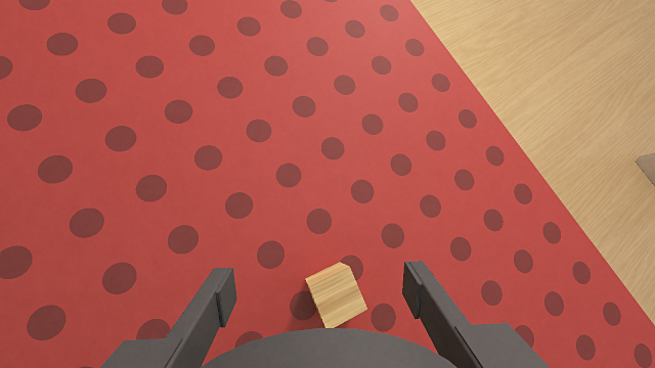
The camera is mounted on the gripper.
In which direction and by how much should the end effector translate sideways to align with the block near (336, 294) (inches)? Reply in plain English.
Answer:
I need to move sideways to line up with the block near (336, 294), and the move is 0.4 inches right.
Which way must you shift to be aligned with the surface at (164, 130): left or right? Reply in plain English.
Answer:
For alignment with the surface at (164, 130), the direction of travel is left.
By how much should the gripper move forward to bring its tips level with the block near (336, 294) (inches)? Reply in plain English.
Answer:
The approach-axis offset between the TCP and the block near (336, 294) is 1.1 inches.
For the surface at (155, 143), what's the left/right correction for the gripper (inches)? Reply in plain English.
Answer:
Centering the tool tip on the surface at (155, 143) calls for a sideways translation of 4.6 inches left.
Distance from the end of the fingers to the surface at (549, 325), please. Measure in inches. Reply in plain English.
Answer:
The gap between the jaw tips and the surface at (549, 325) is about 8.6 inches.
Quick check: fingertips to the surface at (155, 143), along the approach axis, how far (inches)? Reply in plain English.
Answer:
Measured along the approach axis, the fingertips are short of the surface at (155, 143) by 3.2 inches.
